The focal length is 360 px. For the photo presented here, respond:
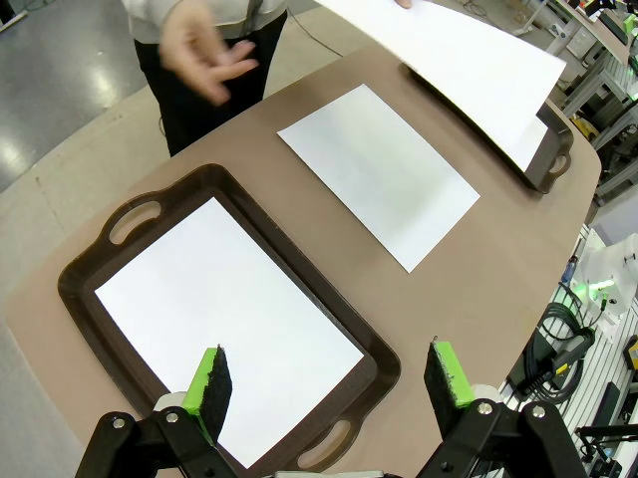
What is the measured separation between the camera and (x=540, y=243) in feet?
1.915

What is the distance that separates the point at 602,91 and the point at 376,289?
2887 mm

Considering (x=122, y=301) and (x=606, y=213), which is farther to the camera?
(x=606, y=213)

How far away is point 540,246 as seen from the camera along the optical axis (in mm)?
582

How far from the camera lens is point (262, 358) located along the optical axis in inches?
16.74

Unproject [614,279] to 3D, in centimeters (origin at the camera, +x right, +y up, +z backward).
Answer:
(72.4, -8.9, -65.9)

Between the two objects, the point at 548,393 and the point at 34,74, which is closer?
the point at 548,393

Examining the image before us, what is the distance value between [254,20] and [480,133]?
47.5 cm

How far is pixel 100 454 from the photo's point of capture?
74 mm

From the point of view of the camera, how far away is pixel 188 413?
0.102 m

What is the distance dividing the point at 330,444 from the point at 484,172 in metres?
0.526

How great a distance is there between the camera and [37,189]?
51.23 inches

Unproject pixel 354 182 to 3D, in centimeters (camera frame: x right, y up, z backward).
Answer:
(5.7, 9.2, -54.4)

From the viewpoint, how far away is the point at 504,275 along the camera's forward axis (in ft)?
1.781

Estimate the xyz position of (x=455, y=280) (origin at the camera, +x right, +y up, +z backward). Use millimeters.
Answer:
(210, -57, -521)

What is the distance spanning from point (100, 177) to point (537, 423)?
1.696 meters

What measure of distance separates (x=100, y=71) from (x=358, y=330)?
2.010m

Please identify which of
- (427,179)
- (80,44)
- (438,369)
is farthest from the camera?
(80,44)

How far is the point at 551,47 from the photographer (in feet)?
4.943

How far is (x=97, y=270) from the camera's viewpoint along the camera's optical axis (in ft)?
1.372

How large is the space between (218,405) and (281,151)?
46.1 cm

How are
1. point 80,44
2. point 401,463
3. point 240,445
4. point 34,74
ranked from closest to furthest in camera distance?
point 240,445, point 401,463, point 34,74, point 80,44

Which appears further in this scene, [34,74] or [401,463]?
[34,74]
